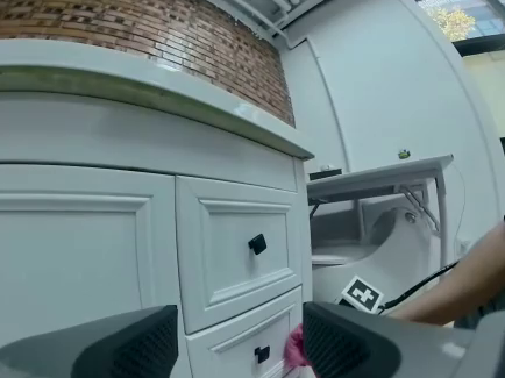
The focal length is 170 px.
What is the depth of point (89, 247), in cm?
16.0
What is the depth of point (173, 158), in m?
0.23
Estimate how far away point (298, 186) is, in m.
0.42
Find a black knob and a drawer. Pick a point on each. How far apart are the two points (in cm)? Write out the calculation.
Black knob: pixel (257, 243), depth ~ 30.0 cm
Drawer: pixel (226, 278), depth ~ 27.0 cm
Offset in the image plane ~ 7.4 cm
Depth offset = 30.0 - 27.0 = 3.0 cm
Distance = sqrt(offset in the image plane**2 + depth offset**2) = sqrt(7.4**2 + 3.0**2) = 8.0 cm
